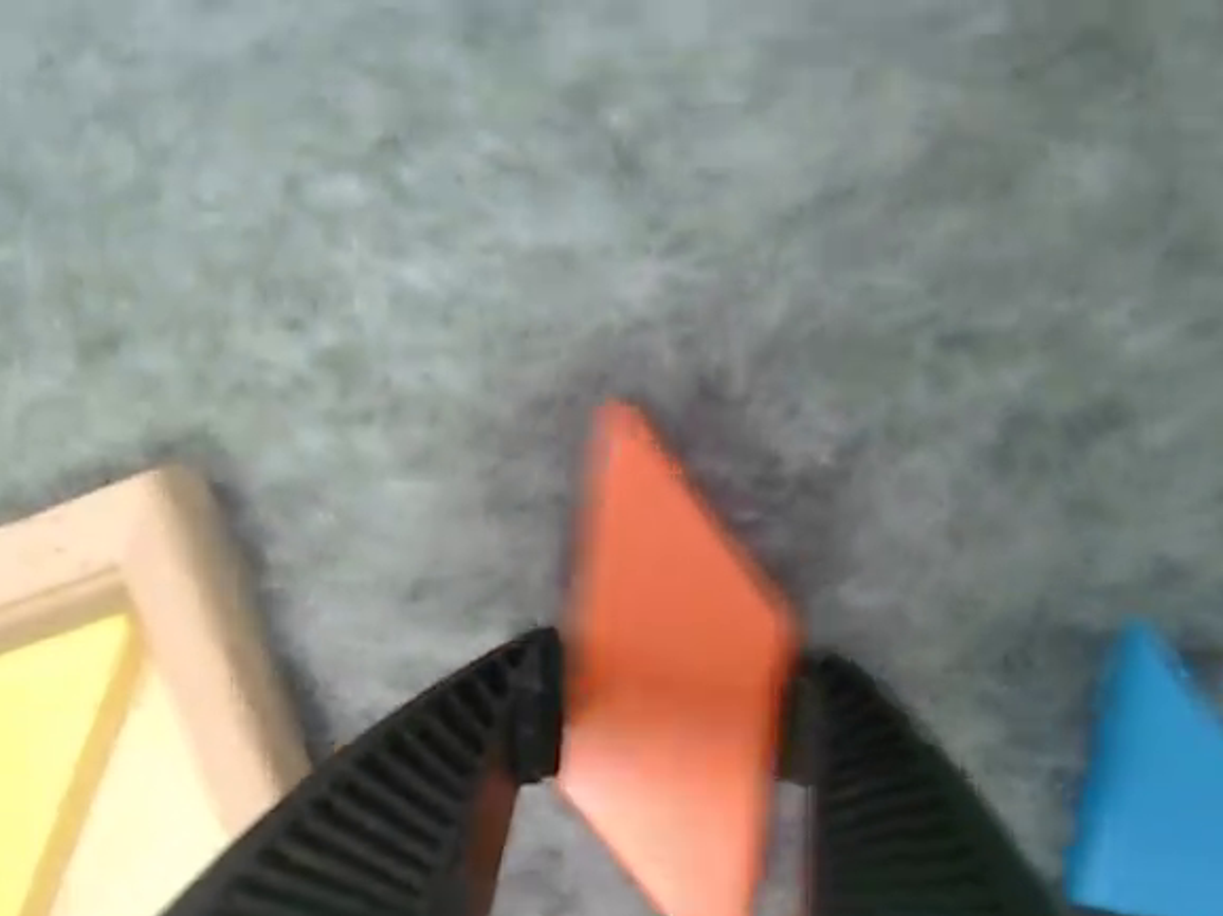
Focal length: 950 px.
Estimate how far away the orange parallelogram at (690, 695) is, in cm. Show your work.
Physical size ≈ 2.6 cm
Edge pixels: (569, 678), (779, 709)
Size in the image = sqrt((779 - 569)^2 + (709 - 678)^2) = 212 px
Distance = focal length * physical size / size in the image = 950 * 2.6 / 212 = 11.7 cm
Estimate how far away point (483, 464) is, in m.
0.123
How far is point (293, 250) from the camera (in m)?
0.123
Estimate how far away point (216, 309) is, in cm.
12.6
